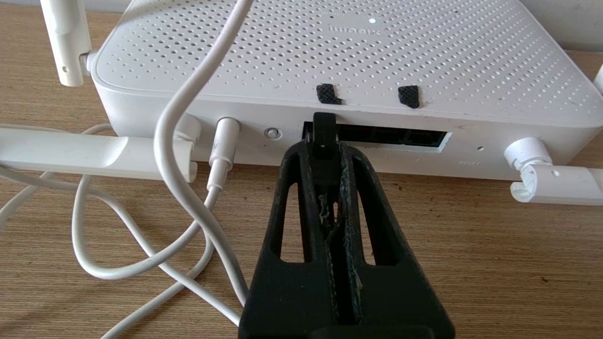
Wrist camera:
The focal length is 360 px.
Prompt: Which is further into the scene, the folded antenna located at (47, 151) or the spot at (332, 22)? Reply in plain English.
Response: Checking the folded antenna located at (47, 151) against the spot at (332, 22), the farther from the camera turns out to be the spot at (332, 22).

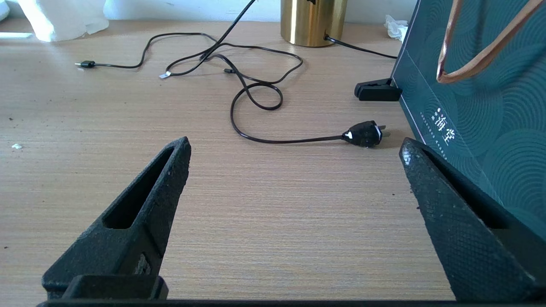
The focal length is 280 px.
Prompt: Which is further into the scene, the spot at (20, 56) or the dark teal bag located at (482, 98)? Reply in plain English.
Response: Checking the spot at (20, 56) against the dark teal bag located at (482, 98), the farther from the camera turns out to be the spot at (20, 56).

